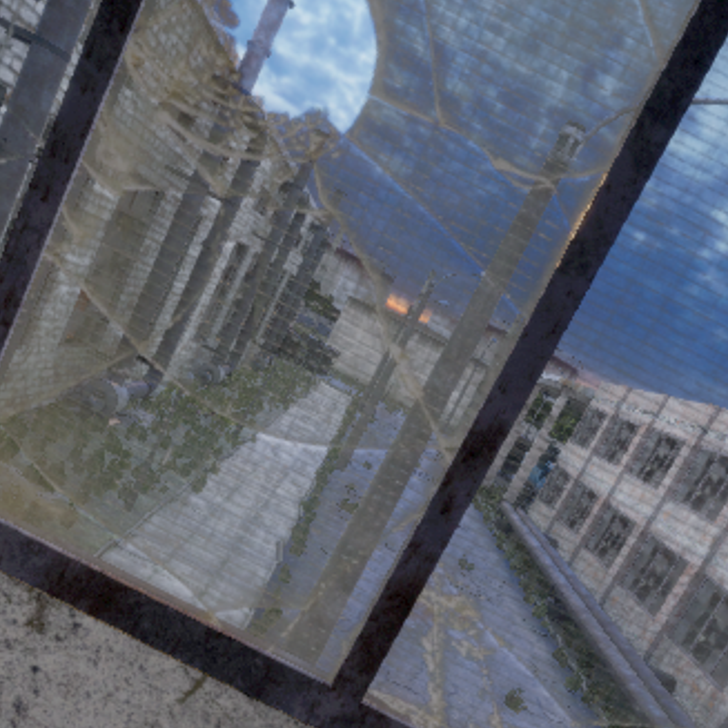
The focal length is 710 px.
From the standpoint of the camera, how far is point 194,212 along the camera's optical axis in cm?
2114

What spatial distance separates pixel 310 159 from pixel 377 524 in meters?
28.4

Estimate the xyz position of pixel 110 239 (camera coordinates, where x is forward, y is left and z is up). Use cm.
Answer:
(5874, 2080, 977)

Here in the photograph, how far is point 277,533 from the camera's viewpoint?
19.0m

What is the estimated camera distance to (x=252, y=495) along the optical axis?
832 inches

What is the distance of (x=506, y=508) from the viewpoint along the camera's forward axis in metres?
35.3

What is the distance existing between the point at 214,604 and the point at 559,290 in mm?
13529

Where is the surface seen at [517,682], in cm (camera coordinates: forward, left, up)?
(1689, -376, -790)

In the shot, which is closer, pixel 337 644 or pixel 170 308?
pixel 337 644

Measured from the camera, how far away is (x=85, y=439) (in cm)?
1799

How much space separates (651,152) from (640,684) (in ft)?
62.9

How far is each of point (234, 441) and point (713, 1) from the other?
83.8ft

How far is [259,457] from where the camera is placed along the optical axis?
26082mm

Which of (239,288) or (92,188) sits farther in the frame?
(239,288)

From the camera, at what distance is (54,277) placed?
17331 mm

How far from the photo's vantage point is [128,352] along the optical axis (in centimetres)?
2124

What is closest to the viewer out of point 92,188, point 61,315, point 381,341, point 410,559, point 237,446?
point 410,559

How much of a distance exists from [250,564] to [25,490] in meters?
5.16

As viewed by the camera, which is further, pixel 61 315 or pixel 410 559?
pixel 61 315

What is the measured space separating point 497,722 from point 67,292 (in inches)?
571

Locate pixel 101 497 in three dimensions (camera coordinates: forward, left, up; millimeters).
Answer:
(15430, 5907, -3048)

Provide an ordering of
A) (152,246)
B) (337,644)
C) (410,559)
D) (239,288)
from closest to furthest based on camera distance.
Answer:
1. (410,559)
2. (337,644)
3. (152,246)
4. (239,288)

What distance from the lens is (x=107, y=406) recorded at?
20.9 m
